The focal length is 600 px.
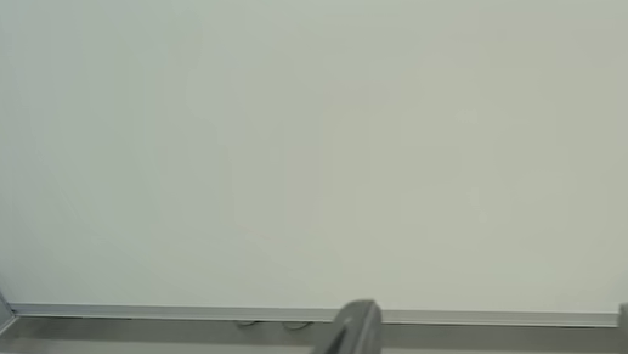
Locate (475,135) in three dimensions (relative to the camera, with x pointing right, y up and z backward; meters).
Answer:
(0.152, 0.041, -0.565)

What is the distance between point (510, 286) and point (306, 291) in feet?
0.793

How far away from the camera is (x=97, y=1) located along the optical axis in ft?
2.078

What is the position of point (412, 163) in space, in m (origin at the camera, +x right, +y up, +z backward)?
(0.096, 0.014, -0.601)

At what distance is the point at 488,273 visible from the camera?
2.061ft

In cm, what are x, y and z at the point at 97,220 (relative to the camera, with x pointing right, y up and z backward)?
(-24.0, -5.4, -76.8)

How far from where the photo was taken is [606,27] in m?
0.483

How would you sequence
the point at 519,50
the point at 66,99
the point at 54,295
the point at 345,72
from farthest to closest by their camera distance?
the point at 54,295 > the point at 66,99 > the point at 345,72 > the point at 519,50

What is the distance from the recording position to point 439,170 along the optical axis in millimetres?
595

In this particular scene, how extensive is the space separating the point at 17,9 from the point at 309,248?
1.147 ft

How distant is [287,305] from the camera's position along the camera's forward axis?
743 mm

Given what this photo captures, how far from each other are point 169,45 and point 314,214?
208 mm

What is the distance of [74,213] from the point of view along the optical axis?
773mm

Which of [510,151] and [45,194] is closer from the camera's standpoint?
[510,151]

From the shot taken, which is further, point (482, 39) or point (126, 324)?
point (126, 324)

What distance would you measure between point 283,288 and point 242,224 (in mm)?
92

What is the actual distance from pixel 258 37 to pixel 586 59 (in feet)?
0.969

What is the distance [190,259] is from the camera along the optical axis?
2.475 ft

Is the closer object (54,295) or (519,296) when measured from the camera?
(519,296)

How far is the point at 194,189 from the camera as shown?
70.2cm

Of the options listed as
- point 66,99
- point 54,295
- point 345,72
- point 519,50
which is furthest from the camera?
point 54,295

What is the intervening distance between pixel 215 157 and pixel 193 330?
315 mm

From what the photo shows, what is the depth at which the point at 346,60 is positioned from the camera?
1.892 ft
